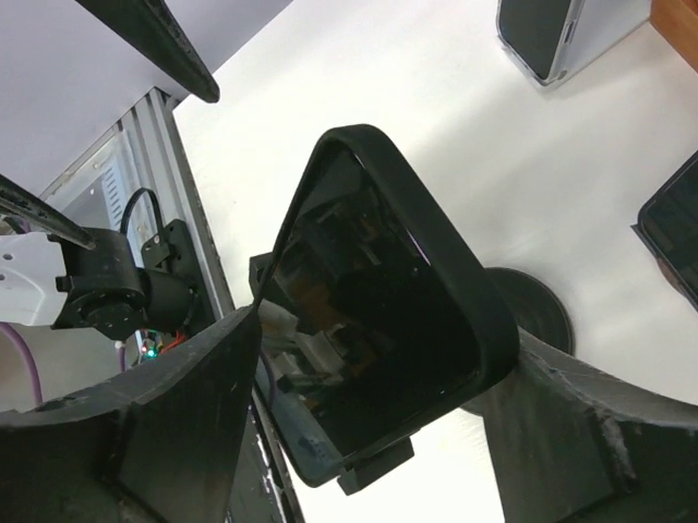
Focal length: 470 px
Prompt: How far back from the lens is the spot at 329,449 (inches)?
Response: 7.1 in

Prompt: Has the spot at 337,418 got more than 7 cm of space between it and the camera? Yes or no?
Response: Yes

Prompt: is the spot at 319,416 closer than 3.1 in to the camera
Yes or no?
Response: No

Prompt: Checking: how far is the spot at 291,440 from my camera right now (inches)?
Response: 8.2 in

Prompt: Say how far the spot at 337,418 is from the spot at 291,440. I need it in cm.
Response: 5.3 cm

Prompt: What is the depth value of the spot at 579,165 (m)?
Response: 0.351 m

